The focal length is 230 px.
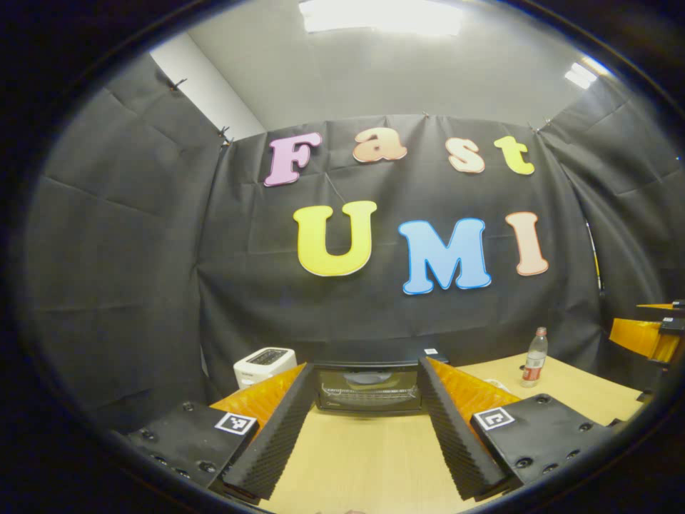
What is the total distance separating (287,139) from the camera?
1108 millimetres

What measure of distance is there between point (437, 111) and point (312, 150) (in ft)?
6.062

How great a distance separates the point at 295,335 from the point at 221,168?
3.571ft

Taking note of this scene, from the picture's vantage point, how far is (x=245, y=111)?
77.58 inches

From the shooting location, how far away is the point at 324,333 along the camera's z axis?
33.02 inches

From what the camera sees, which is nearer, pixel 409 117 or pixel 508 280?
pixel 508 280

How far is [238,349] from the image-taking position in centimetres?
88.6

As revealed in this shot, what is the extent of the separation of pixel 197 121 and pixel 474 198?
1.611 m

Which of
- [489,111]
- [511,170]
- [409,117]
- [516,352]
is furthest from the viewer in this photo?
[489,111]

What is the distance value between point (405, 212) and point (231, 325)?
953mm

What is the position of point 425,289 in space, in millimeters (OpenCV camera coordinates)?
(311, 138, 806)

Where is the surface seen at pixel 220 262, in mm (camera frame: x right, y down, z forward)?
(-577, 25, 963)

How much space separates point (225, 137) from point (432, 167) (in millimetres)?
1336

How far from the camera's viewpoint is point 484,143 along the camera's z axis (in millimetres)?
892

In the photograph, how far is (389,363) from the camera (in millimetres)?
484

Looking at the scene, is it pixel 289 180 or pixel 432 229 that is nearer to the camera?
pixel 432 229

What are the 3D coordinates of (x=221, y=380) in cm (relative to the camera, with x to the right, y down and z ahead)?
(-62.2, 68.5, 86.3)

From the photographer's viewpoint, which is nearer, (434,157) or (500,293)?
(500,293)

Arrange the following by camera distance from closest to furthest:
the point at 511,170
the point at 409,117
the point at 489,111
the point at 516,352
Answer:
the point at 516,352, the point at 511,170, the point at 409,117, the point at 489,111

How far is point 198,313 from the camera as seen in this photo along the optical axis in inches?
34.00

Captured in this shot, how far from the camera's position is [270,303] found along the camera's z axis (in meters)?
0.898

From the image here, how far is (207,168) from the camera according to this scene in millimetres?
1045

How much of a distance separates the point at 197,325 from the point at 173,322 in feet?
0.472
